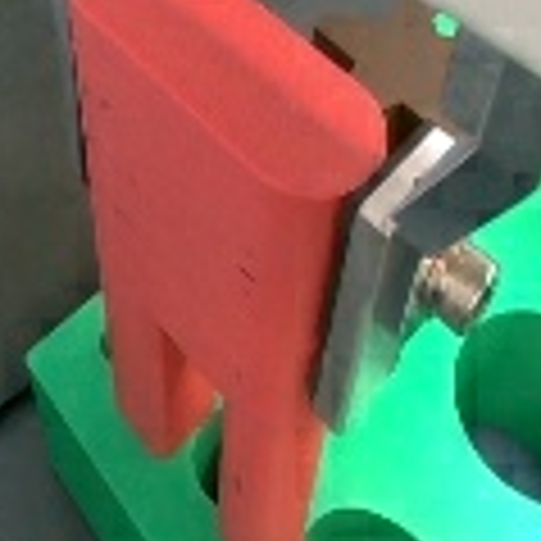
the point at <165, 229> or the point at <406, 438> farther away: point at <406, 438>
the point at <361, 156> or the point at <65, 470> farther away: point at <65, 470>
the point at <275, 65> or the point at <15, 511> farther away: point at <15, 511>
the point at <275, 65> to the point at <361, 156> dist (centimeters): 2.1
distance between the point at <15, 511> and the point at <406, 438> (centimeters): 13.4
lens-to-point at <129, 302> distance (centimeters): 17.0
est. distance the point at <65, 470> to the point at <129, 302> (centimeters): 7.9
